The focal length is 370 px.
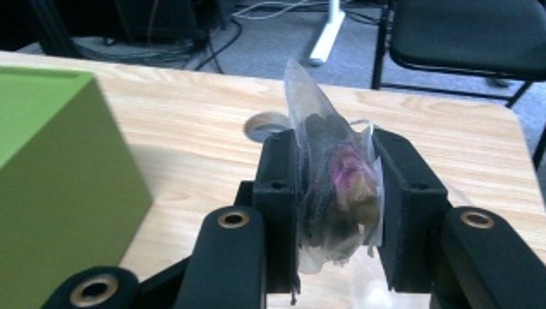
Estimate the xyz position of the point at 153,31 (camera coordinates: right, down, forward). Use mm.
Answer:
(-504, -522, 1603)

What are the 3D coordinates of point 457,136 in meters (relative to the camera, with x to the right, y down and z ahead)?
(0.180, -0.018, 0.353)

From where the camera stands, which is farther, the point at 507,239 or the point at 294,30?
the point at 294,30

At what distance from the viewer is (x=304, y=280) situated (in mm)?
264

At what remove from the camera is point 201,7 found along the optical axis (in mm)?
1664

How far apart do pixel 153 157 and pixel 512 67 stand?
28.95 inches

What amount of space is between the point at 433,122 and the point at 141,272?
29.9cm

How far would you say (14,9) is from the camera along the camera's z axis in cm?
139.4

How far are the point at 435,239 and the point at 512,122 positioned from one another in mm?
357

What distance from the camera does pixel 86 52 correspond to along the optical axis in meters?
1.70

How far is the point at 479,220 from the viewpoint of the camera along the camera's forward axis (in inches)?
2.73

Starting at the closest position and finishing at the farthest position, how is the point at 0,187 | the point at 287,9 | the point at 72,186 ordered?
1. the point at 0,187
2. the point at 72,186
3. the point at 287,9

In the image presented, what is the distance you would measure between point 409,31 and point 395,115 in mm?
557

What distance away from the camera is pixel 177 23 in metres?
1.59

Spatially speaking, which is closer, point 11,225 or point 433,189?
point 433,189

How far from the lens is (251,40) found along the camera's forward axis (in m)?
1.79

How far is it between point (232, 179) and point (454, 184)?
0.19m

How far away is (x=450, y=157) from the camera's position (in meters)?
0.34

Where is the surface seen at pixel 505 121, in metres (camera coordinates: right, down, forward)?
(0.237, -0.034, 0.363)

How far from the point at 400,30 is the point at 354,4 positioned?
3.922 feet

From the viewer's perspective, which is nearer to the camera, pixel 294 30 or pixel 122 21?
pixel 122 21

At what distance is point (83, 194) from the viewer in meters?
0.24

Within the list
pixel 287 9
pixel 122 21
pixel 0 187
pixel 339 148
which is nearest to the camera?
pixel 339 148
